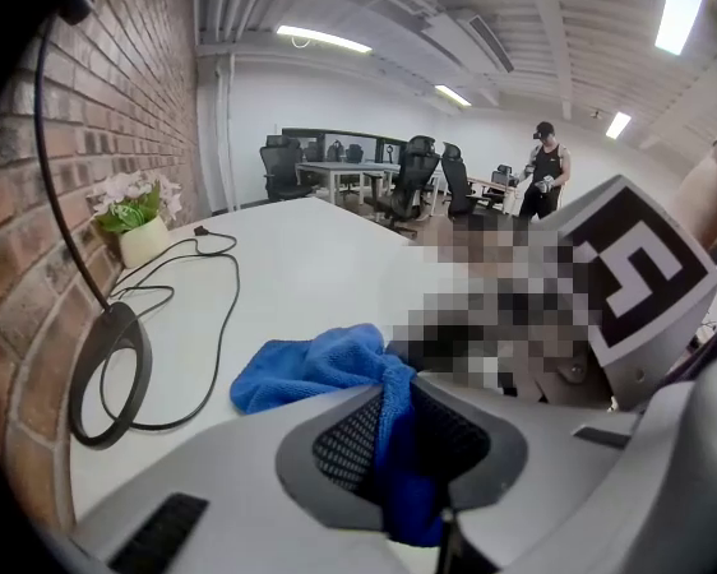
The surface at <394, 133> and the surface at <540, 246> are 493 cm apart.
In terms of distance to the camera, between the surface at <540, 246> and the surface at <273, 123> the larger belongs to the surface at <273, 123>.
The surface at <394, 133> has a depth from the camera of 355 cm.
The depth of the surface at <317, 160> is 323 cm.
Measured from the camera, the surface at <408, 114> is 339 cm away.
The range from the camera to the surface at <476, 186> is 324 cm.
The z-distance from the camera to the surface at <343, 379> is 11 cm.
